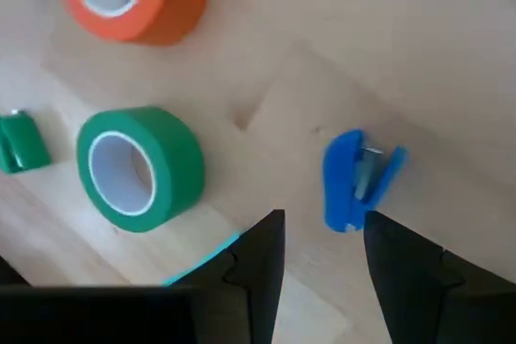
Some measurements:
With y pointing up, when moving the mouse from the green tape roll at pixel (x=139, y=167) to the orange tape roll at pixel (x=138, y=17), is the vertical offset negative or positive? Positive
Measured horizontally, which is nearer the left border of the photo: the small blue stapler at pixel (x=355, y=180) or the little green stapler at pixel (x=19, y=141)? The little green stapler
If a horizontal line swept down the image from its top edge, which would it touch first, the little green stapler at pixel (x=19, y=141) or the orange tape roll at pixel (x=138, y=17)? The orange tape roll
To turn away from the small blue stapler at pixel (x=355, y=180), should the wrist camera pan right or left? Left
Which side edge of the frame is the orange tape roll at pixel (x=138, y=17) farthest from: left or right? Right
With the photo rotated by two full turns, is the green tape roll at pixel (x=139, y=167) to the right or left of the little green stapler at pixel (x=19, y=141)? Right
